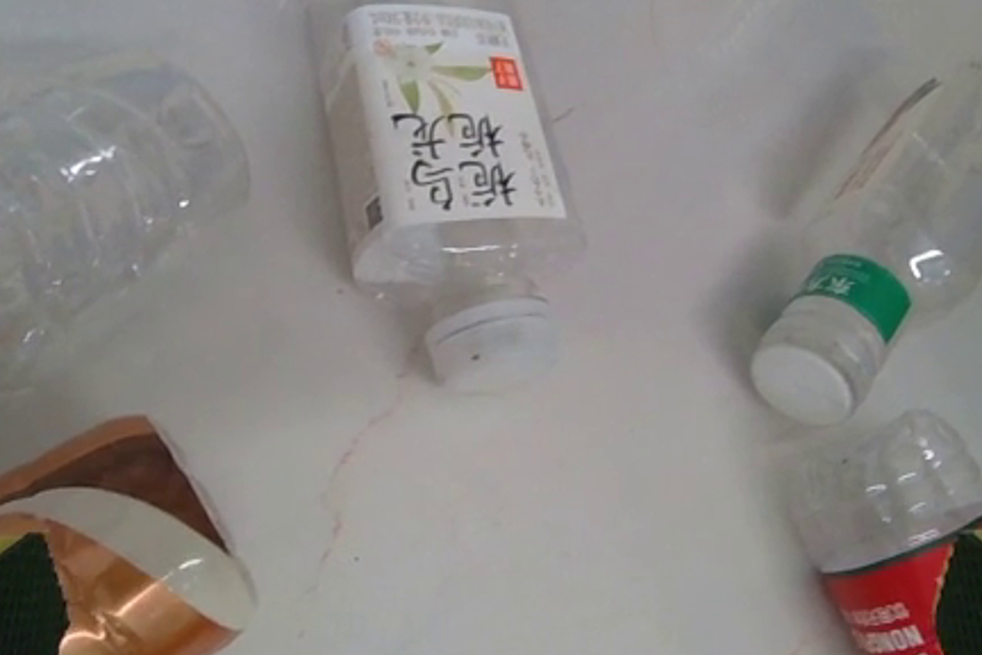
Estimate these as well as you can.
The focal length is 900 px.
If we cropped this photo down to only its right half, would the gold bottle located at (126,556) still be in it?
no

Pulled directly away from the camera, would the white-labelled bottle located at (444,158) lead the way ahead of the gold bottle located at (126,556)?
yes

In the camera image, which one lacks the other on its left side: the red-labelled bottle located at (899,576) or the gold bottle located at (126,556)?
the gold bottle

After exchanging the positions of the gold bottle located at (126,556) and the green-labelled bottle located at (899,251), would the camera see the green-labelled bottle located at (899,251) as the nearer of the two?
yes

If the image is revealed gradually from the bottom up, which of the red-labelled bottle located at (899,576) or the green-labelled bottle located at (899,251) appears first?
the red-labelled bottle

Would a gripper entering from the right border of the photo reach the red-labelled bottle located at (899,576) sooner than one entering from the left border?
yes

